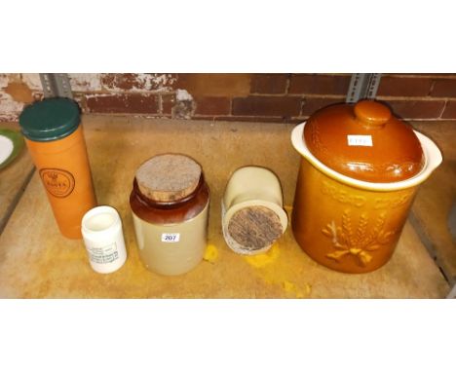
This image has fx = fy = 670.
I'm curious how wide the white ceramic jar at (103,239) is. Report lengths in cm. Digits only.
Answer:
7
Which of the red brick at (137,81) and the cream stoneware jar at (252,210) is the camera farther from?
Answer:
red brick
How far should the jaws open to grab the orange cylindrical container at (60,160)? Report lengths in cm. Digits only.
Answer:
9
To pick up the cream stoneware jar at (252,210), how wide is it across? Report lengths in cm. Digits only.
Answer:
12
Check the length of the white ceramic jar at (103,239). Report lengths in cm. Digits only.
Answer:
12
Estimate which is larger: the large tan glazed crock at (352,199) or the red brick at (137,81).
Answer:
large tan glazed crock
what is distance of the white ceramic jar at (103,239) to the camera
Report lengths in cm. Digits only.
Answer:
123
